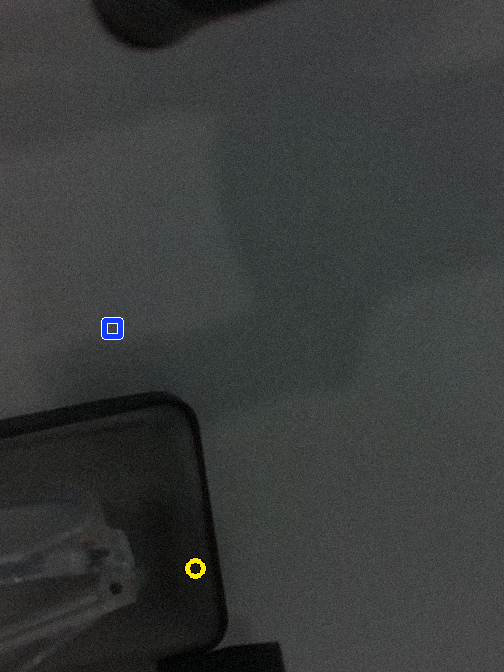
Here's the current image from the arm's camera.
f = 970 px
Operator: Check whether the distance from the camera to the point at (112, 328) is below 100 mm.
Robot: Nope
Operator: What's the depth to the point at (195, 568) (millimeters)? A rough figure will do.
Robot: Approx. 243 mm
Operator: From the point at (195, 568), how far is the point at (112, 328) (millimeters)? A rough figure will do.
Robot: Approx. 63 mm
